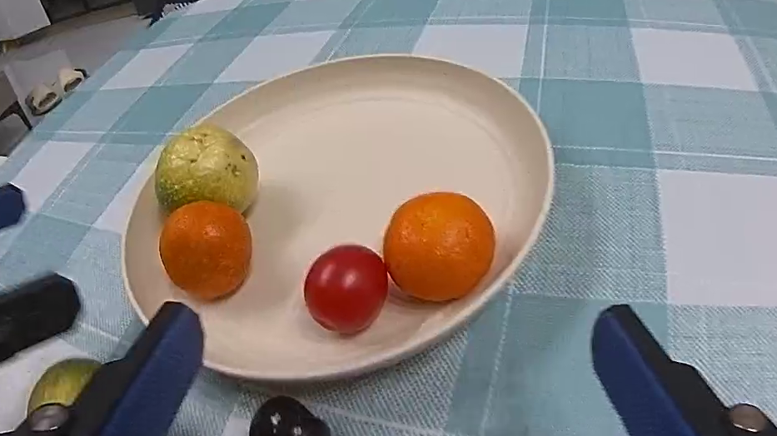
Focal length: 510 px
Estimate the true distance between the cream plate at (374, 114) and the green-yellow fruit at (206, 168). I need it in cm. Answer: 10.1 cm
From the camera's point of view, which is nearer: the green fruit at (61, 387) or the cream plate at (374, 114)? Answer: The green fruit
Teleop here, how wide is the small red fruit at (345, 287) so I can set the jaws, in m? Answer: 0.028 m
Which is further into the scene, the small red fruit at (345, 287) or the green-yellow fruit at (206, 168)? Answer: The green-yellow fruit
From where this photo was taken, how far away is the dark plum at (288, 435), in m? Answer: 0.137 m
